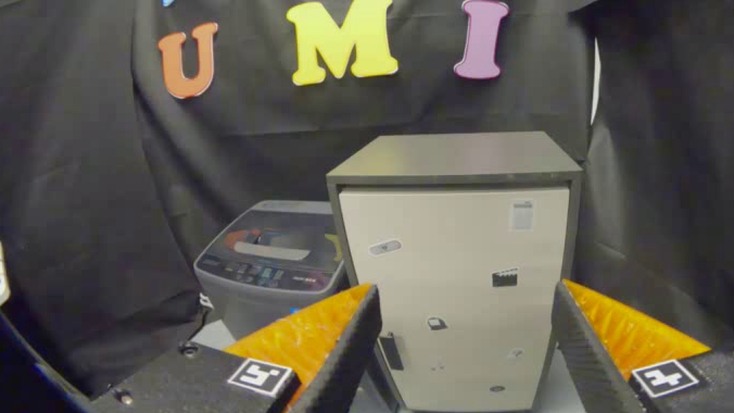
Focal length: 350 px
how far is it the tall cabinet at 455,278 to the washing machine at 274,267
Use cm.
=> 41.2
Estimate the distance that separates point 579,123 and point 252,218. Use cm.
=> 102.5
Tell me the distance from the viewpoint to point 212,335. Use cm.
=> 114.6
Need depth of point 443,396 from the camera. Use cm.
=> 82.9
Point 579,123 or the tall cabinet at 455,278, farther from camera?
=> point 579,123
